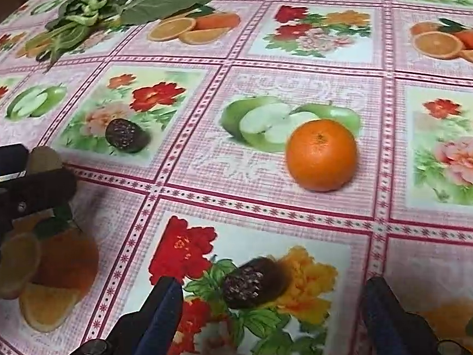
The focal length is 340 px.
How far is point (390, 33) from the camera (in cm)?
24.6
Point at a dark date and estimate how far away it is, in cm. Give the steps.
Pixel: (253, 282)
Edge pixels: (224, 301), (285, 267)
Span in the image = sqrt((285 - 224)**2 + (301 - 267)**2) = 70 px
True span ~ 3.0 cm
Distance = focal length * true span / span in the image = 340 * 3.0 / 70 = 14.6 cm
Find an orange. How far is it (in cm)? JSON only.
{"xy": [321, 155], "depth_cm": 15.1}
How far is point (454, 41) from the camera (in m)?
0.229
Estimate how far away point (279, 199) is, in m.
0.172
